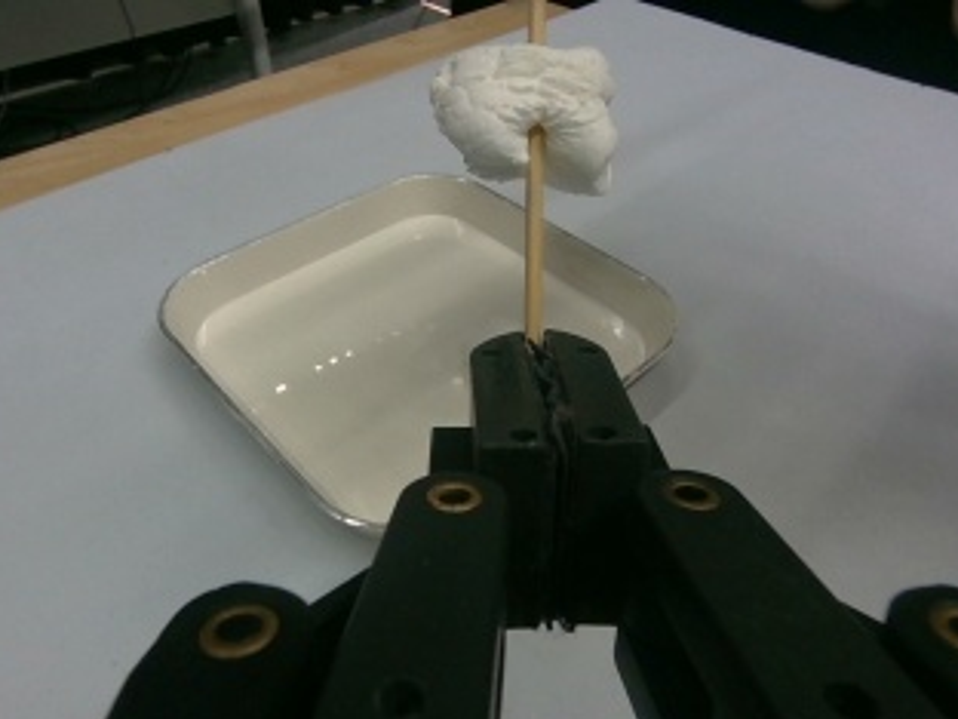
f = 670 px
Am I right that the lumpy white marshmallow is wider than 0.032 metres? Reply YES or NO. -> YES.
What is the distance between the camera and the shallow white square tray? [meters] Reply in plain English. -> That's 0.272 metres.
